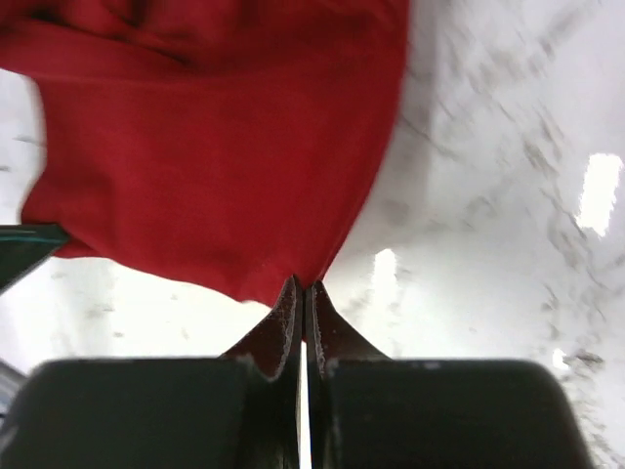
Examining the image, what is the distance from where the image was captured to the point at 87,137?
0.835 feet

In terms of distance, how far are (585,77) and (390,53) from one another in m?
0.068

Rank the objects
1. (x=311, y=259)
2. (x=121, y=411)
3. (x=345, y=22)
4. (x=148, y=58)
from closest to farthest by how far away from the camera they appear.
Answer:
(x=121, y=411)
(x=345, y=22)
(x=311, y=259)
(x=148, y=58)

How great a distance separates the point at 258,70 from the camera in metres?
0.178

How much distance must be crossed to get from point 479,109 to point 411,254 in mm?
67

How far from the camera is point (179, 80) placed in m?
0.200

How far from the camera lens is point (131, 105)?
0.740ft

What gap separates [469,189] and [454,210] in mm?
11

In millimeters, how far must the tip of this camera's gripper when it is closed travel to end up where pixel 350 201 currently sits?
49

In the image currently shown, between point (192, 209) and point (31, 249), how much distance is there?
12.5 centimetres

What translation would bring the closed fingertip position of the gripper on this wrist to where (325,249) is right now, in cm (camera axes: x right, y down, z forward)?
(0.9, -1.4, 3.4)

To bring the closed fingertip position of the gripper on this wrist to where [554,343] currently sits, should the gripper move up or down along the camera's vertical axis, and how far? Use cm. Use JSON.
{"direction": "down", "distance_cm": 2.4}

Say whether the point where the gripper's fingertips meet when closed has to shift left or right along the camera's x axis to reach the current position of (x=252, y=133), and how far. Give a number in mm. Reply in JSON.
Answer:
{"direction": "left", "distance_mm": 28}

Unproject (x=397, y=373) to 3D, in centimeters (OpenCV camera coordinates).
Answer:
(0.8, 1.2, 3.3)

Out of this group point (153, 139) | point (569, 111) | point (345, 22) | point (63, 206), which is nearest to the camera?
point (569, 111)

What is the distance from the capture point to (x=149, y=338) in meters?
0.315

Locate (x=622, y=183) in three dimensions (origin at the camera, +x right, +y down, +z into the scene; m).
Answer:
(0.107, -0.018, 0.129)

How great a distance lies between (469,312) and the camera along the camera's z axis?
6.72 inches

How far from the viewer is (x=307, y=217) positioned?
18.8 cm

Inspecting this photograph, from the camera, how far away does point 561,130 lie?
133 mm

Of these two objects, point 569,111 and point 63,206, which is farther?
point 63,206

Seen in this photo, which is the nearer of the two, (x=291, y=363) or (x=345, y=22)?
(x=291, y=363)

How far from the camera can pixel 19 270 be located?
25.4 centimetres

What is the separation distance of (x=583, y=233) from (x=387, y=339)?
100 mm

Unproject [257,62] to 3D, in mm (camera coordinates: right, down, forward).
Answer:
(-25, -81, 177)

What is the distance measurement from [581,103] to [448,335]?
0.357ft

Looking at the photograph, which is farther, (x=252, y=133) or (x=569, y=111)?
(x=252, y=133)
